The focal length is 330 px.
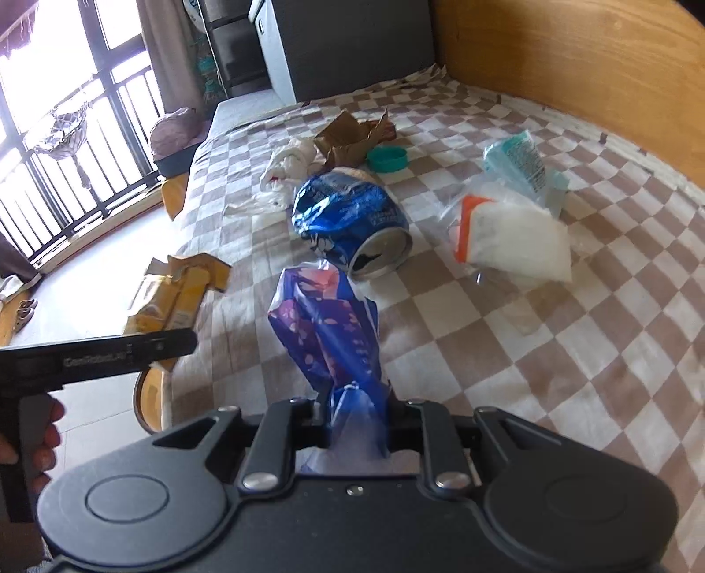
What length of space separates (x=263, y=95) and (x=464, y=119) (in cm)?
83.6

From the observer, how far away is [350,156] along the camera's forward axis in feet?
1.19

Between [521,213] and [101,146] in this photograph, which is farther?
[101,146]

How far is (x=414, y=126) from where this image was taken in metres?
0.46

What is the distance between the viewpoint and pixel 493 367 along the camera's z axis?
0.19 m

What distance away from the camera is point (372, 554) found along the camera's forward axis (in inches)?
1.54

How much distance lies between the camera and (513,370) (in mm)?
183

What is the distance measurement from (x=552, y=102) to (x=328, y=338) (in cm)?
55.8

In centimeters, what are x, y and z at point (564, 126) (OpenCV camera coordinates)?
(32.3, -28.4, 38.7)

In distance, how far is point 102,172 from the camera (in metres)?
1.56

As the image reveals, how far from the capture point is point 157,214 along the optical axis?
1746mm

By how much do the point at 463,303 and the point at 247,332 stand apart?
0.16 metres

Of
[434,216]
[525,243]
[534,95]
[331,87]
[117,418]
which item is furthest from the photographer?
[117,418]

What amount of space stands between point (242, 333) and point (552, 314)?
0.739ft

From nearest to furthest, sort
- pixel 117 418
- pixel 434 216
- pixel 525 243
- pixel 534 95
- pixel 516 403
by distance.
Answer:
pixel 516 403 < pixel 525 243 < pixel 434 216 < pixel 534 95 < pixel 117 418

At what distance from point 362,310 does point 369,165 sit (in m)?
0.29

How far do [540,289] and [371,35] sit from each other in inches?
25.96

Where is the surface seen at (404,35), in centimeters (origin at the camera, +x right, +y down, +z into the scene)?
(9.9, -60.5, 54.4)

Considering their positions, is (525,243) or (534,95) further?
(534,95)

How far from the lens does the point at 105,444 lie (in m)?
0.75

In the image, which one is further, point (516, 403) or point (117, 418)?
point (117, 418)

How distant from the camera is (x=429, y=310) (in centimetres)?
22.3

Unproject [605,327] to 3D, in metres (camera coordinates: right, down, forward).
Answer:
(0.174, 0.015, 0.185)
